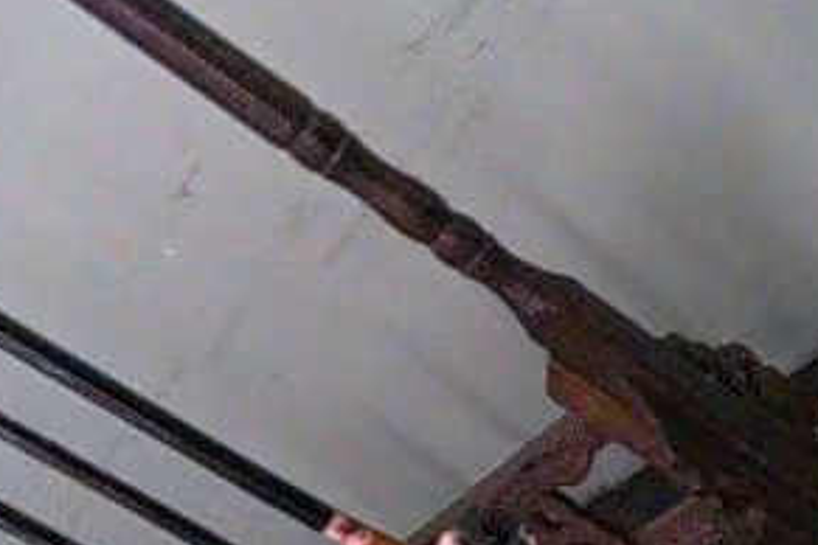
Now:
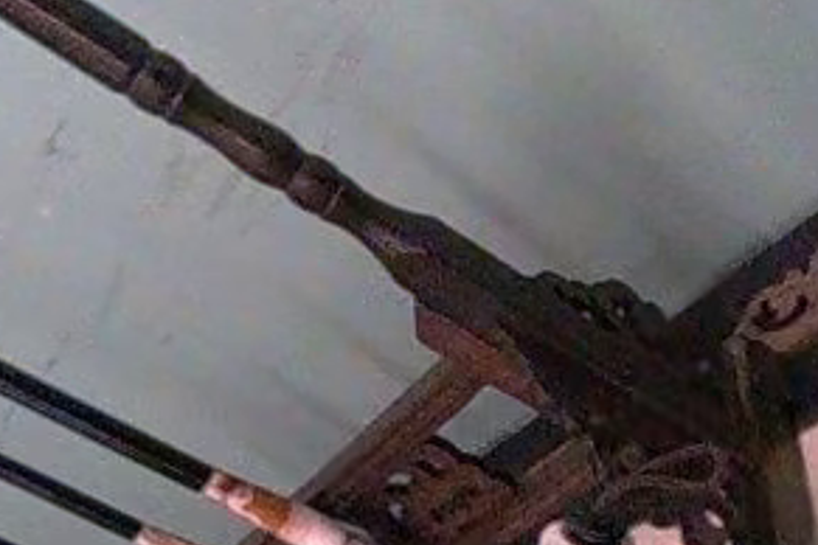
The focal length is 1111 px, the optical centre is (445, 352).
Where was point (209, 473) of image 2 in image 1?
[330, 514]
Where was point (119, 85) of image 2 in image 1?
[283, 142]
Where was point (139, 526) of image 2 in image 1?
out of view
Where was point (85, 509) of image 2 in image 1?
[205, 543]
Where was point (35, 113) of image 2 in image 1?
[170, 157]
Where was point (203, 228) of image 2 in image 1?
[322, 273]
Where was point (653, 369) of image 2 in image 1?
[776, 433]
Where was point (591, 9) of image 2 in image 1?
[720, 77]
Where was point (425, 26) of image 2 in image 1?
[555, 88]
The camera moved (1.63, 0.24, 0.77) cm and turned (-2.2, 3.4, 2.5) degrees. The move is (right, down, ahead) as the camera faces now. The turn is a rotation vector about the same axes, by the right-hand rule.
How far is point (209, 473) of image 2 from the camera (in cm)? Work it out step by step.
Match in image 1: (330, 514)
Lens distortion: small
With the camera's turn undone = (330, 514) rotated by (2.2, -3.4, -2.5) degrees = (270, 478)
Shift in x = 270 - 209 = 61 px
Pixels from centre = 270 - 445 = -175 px
Depth = (focal length * move right - pixels from centre * move ahead) / shift = (1111 * 1.63 - (-175) * 0.77) / 61 = (1810.93 - (-134.75)) / 61 = 1945.68 / 61 = 31.9 cm
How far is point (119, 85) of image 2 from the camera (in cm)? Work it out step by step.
Match in image 1: (283, 142)
Lens distortion: small
With the camera's turn undone = (283, 142) rotated by (2.2, -3.4, -2.5) degrees = (203, 104)
Shift in x = 203 - 119 = 84 px
Pixels from centre = 203 - 445 = -242 px
Depth = (focal length * move right - pixels from centre * move ahead) / shift = (1111 * 1.63 - (-242) * 0.77) / 84 = (1810.93 - (-186.34)) / 84 = 1997.27 / 84 = 23.8 cm
